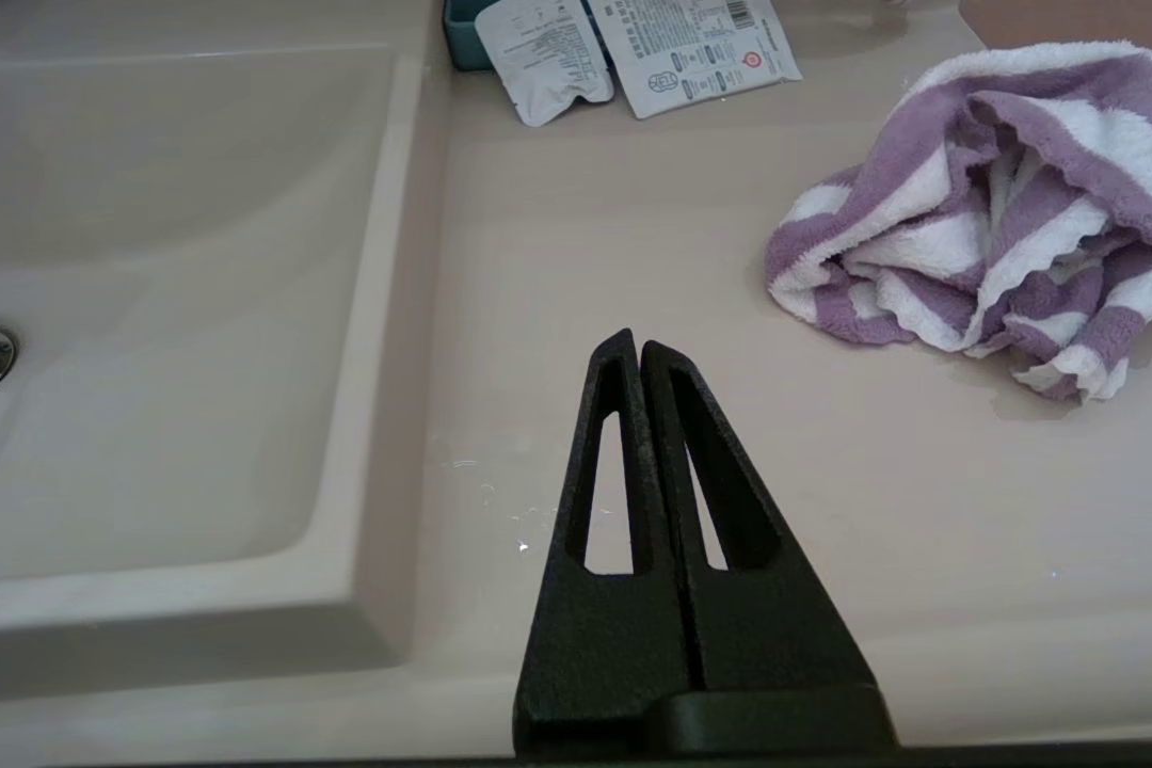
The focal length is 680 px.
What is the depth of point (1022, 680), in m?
0.220
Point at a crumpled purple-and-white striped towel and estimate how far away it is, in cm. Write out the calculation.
Location: (1019, 204)
Edges: (985, 355), (1069, 43)
Size in the image = sqrt((1069 - 985)^2 + (355 - 43)^2) = 323 px
Real size ≈ 13.3 cm
Depth = focal length * real size / size in the image = 680 * 13.3 / 323 = 28.0 cm
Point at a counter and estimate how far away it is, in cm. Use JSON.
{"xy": [656, 267], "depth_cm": 33.2}
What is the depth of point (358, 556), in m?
0.198
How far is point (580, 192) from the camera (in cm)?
36.6
